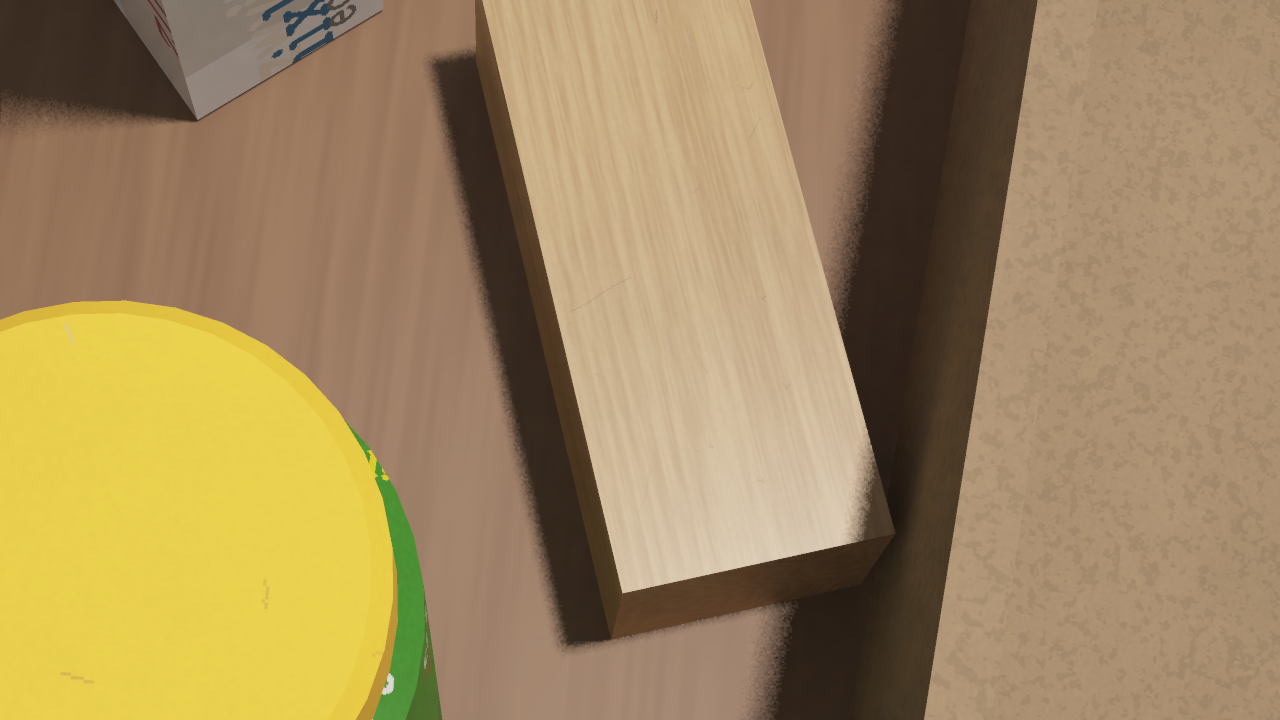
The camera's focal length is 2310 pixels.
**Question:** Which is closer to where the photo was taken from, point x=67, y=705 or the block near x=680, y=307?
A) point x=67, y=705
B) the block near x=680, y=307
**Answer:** A)

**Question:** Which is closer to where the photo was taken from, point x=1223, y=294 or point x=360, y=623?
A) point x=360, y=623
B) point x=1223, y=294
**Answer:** A)

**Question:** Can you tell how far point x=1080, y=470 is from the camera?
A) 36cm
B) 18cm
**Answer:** A)

